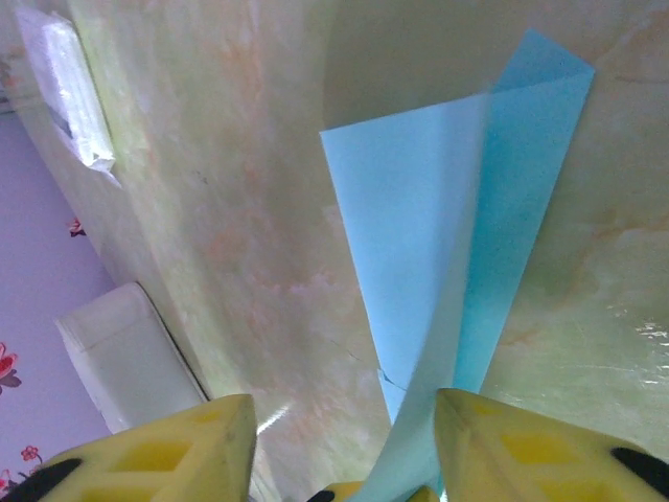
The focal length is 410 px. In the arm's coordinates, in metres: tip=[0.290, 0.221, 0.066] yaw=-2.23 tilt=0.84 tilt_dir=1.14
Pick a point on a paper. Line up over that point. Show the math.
Paper: pixel (442, 224)
Spot straight below the gripper: (456, 315)
Offset right in the picture ≈ -0.010 m
Offset up in the picture ≈ 0.025 m
Picture right, in the arm's axes = (cos(yaw), sin(yaw)) = (cos(-2.23), sin(-2.23)) = (-0.612, -0.790)
Picture up, in the arm's axes = (-sin(yaw), cos(yaw)) = (0.790, -0.612)
Move = offset right * picture right + offset up * picture up = -0.010 * (-0.612, -0.790) + 0.025 * (0.790, -0.612) = (0.026, -0.007) m
New position = tip + move = (0.290, 0.221) + (0.026, -0.007) = (0.316, 0.214) m
Length of the move = sqrt(0.026^2 + (-0.007)^2) = 0.027 m
Lined up already (within 0.02 m)? 0.027 >= 0.02, so no
